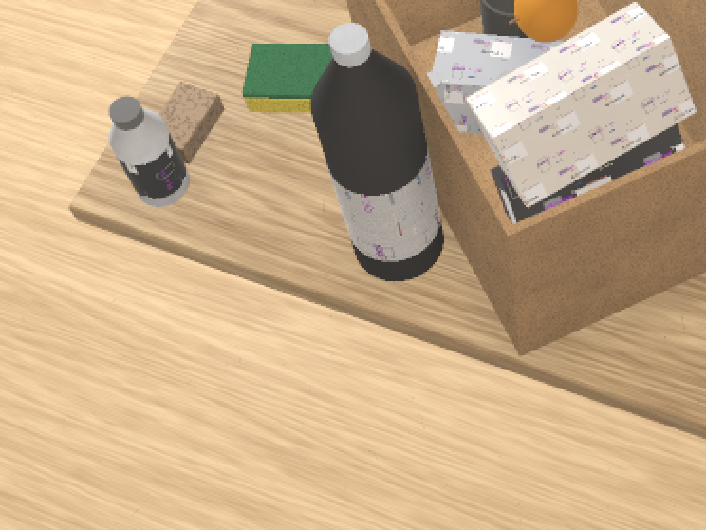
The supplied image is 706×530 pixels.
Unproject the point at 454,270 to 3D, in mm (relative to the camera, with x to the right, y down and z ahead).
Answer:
(97, 5, 1245)

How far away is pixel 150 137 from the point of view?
125.1cm

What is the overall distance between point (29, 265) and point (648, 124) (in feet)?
4.369

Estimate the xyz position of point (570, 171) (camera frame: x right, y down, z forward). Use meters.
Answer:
(0.191, -0.082, 1.144)

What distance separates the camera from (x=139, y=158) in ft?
4.122

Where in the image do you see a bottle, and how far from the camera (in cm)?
(147,152), 125.4 cm

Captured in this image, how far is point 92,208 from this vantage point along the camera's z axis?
134.4 cm

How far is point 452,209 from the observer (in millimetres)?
1208

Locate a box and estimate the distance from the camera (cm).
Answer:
(583, 103), 110.4 cm

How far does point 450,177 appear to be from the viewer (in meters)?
1.142

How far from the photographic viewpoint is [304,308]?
208.1 cm

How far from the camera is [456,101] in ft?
4.171

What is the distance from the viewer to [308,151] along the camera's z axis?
133.7cm
